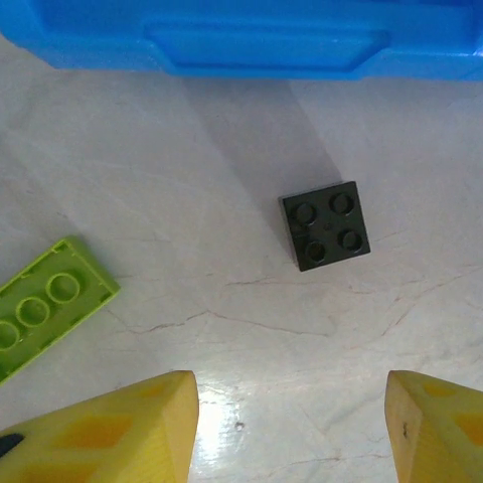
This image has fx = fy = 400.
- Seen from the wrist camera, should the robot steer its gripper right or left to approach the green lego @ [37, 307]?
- Left.
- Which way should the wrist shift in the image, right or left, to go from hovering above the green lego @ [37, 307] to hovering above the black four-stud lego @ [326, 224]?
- Right.
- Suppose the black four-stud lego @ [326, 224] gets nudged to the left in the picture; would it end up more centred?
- Yes.
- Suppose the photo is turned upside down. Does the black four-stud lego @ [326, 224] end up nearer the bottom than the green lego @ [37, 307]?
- Yes.
